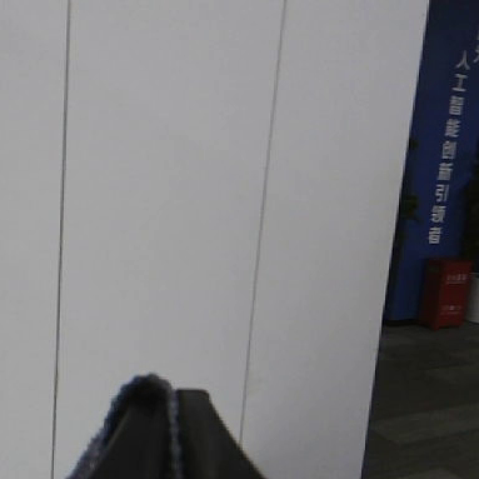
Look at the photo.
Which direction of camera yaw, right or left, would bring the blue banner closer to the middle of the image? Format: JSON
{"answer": "right"}

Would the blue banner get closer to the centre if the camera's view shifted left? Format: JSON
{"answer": "no"}

